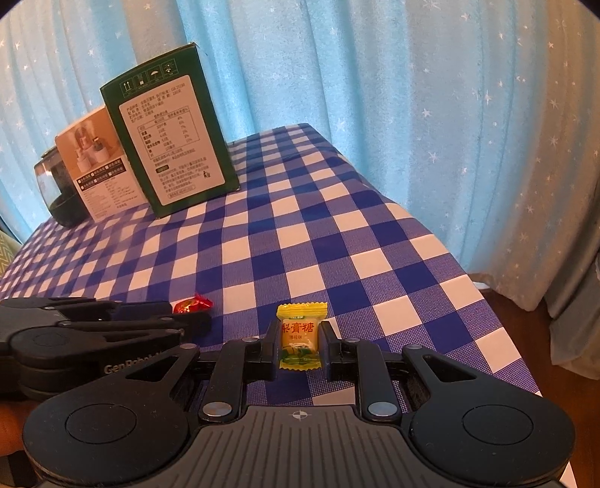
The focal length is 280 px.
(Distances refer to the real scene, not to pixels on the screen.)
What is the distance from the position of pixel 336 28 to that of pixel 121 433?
2.247 ft

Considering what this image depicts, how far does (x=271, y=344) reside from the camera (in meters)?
0.099

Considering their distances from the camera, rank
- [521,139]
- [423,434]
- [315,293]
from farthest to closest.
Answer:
[521,139] → [315,293] → [423,434]

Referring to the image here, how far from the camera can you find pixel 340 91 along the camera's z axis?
57.1cm

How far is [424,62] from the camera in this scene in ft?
1.531

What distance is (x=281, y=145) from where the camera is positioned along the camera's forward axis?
1.560 feet

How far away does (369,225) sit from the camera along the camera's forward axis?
256 millimetres

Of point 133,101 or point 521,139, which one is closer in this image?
point 133,101

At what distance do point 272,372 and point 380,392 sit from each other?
0.039 metres

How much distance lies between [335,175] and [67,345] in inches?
12.50

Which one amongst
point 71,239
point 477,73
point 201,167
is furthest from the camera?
point 477,73

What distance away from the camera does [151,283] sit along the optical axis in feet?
0.837

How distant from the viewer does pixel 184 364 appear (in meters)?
0.074

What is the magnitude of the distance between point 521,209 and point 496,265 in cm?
27.2

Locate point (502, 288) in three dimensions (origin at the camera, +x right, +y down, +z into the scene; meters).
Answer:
(0.827, 0.169, 0.925)

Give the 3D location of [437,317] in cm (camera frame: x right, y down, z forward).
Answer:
(9.6, 5.0, 17.4)

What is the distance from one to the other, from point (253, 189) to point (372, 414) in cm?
33.2

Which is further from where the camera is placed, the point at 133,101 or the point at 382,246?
the point at 133,101

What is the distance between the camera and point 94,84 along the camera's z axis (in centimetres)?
50.7

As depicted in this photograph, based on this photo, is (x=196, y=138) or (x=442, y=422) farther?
(x=196, y=138)

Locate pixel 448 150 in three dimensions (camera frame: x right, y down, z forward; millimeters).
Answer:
(355, -228, 584)

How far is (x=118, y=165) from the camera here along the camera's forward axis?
1.207 feet

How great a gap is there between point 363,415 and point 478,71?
68.5 cm
